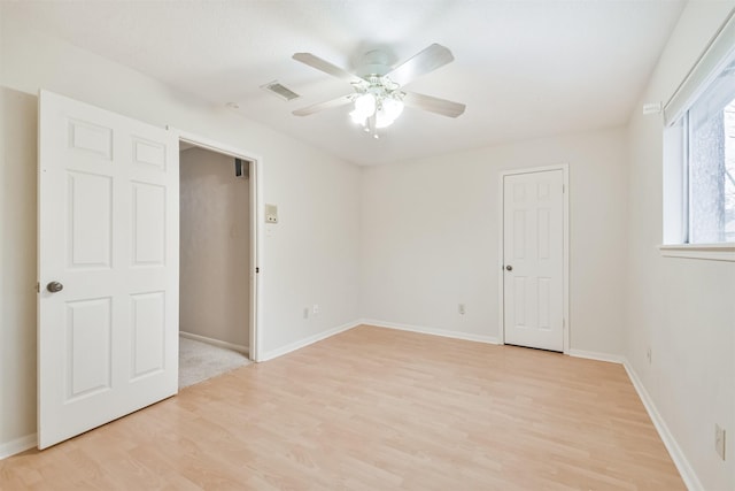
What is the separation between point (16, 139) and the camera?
185cm

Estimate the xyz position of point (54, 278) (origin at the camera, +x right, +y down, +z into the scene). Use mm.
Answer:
(-1822, 194, 1896)

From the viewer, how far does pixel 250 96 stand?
106 inches

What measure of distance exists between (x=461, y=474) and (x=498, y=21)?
2408mm

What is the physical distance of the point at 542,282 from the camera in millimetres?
3721

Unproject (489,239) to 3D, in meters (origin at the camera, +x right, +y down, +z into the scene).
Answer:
(1.51, -0.07, 4.02)

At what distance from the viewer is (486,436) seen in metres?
2.02

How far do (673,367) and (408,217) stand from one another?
3.19m

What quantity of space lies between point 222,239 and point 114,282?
174cm

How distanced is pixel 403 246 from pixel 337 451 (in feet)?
10.2

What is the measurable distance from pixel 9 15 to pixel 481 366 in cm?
418

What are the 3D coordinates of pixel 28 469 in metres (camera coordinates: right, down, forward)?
(-1.78, 1.17, 1.71)

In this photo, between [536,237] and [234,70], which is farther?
[536,237]

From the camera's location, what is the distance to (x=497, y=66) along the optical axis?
7.24ft

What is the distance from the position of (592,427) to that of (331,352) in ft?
7.86

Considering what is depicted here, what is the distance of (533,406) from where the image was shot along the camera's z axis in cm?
240

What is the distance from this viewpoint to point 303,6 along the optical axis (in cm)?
168

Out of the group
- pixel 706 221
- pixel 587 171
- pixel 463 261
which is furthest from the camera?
pixel 463 261

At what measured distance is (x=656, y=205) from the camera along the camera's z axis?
2.21 metres

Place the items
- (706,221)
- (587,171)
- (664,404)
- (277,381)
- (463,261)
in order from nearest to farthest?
1. (706,221)
2. (664,404)
3. (277,381)
4. (587,171)
5. (463,261)

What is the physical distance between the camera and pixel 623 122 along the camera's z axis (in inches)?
127

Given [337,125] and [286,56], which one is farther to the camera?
[337,125]

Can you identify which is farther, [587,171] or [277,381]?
[587,171]
